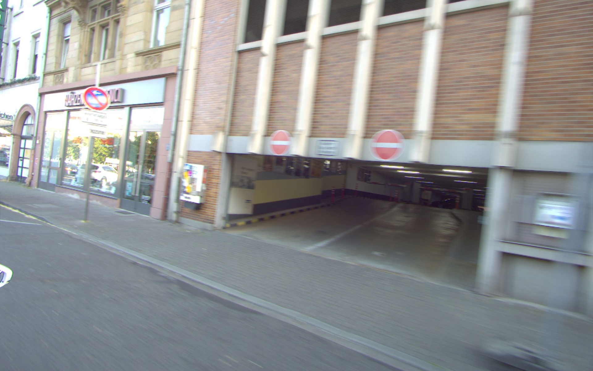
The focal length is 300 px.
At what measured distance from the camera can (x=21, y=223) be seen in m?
7.22

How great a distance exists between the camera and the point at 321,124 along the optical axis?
7.00m

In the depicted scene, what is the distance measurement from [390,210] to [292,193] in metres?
5.21

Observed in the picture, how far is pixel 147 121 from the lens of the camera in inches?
403

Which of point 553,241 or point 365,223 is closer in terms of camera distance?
point 553,241

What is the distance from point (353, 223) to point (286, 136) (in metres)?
4.65

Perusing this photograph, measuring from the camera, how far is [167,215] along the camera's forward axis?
30.8ft

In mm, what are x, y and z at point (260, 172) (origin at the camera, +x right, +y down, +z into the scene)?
(-1289, -699, 10593)

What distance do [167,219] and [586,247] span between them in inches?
370

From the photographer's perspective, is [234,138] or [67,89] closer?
[234,138]

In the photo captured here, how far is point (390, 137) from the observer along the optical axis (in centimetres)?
602

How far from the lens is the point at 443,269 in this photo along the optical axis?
21.3 ft

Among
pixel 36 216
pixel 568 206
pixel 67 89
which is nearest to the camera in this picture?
pixel 568 206

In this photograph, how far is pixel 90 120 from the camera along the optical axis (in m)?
7.87

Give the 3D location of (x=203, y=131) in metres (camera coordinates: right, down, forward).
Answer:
(-2.73, -1.72, 8.80)

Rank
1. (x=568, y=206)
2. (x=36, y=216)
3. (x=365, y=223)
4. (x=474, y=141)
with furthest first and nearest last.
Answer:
1. (x=365, y=223)
2. (x=36, y=216)
3. (x=474, y=141)
4. (x=568, y=206)

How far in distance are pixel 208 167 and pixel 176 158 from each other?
1.47m

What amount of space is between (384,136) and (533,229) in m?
2.93

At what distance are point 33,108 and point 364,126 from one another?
17393 mm

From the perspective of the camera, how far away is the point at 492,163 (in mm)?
5155

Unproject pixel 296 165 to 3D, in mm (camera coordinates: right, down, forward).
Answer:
(-59, -1123, 12499)

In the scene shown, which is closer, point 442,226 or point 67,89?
point 442,226

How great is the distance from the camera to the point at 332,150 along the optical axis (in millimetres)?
6653
